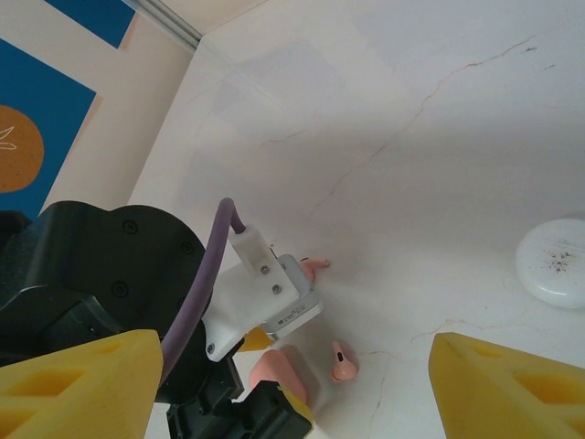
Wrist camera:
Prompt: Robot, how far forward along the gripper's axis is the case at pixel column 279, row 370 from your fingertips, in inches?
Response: approximately 5.5 in

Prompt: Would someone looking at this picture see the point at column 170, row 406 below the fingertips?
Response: yes

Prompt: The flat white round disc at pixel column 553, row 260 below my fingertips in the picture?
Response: no

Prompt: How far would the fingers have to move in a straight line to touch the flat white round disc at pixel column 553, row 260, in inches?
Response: approximately 6.8 in

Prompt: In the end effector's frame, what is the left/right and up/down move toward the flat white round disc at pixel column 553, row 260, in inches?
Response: right: 5.5 in, down: 1.3 in

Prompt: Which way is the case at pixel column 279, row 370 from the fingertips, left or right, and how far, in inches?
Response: left: 0.5 in

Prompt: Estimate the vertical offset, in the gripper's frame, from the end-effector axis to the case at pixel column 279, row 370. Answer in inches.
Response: down: 6.8 in

